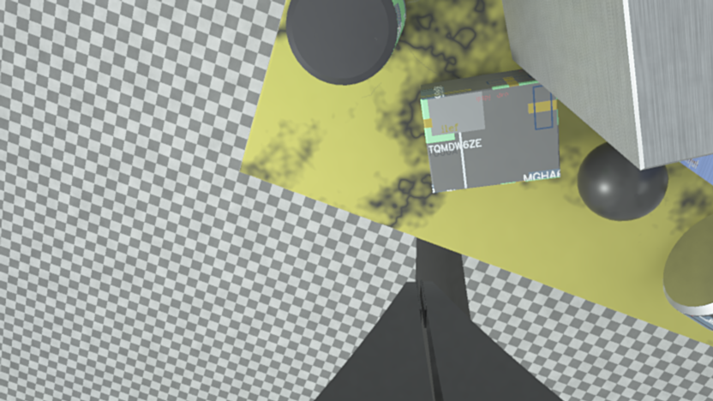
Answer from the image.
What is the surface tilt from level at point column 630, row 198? 8°
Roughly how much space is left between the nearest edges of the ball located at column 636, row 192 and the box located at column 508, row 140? 2.0cm
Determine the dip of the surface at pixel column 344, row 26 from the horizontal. 0°
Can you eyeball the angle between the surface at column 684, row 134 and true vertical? 90°
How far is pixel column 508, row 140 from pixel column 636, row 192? 8.8cm
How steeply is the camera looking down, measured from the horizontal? 67°
